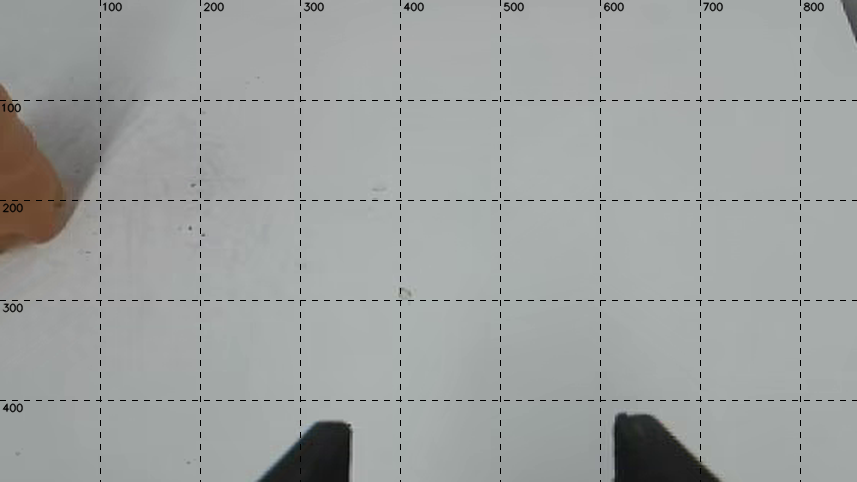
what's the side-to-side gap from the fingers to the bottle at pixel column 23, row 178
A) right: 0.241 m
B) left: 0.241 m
B) left: 0.241 m
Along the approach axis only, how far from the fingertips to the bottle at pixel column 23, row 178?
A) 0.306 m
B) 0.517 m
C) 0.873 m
A) 0.306 m
